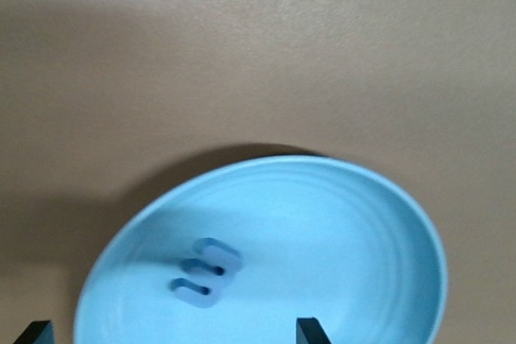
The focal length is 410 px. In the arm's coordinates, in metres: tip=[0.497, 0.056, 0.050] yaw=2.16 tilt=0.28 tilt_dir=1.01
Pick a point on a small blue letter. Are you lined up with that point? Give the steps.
Small blue letter: pixel (206, 272)
Where the gripper would land: (168, 254)
Gap right in the image ≈ 0.018 m
Gap up in the image ≈ -0.009 m
Image right, in the arm's axes = (cos(yaw), sin(yaw)) = (cos(2.16), sin(2.16)) = (-0.556, 0.831)
Image up, in the arm's axes = (-sin(yaw), cos(yaw)) = (-0.831, -0.556)
Move = gap right × image right + gap up × image up = 0.018 × (-0.556, 0.831) + (-0.009) × (-0.831, -0.556) = (-0.003, 0.020) m
New position = tip + move = (0.497, 0.056) + (-0.003, 0.020) = (0.494, 0.076) m
Length of the move = √((-0.003)² + 0.020²) = 0.02022 m
Lined up (within 0.02 m)? 0.02022 ≥ 0.02, so no
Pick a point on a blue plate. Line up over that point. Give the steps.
Blue plate: pixel (327, 270)
Where the gripper would land: (168, 254)
Gap right in the image ≈ 0.088 m
Gap up in the image ≈ -0.020 m
Image right, in the arm's axes = (cos(yaw), sin(yaw)) = (cos(2.16), sin(2.16)) = (-0.556, 0.831)
Image up, in the arm's axes = (-sin(yaw), cos(yaw)) = (-0.831, -0.556)
Move = gap right × image right + gap up × image up = 0.088 × (-0.556, 0.831) + (-0.020) × (-0.831, -0.556) = (-0.032, 0.084) m
New position = tip + move = (0.497, 0.056) + (-0.032, 0.084) = (0.465, 0.140) m
Length of the move = √((-0.032)² + 0.084²) = 0.090 m
Lined up to begin with (within 0.02 m)? 0.090 ≥ 0.02, so no
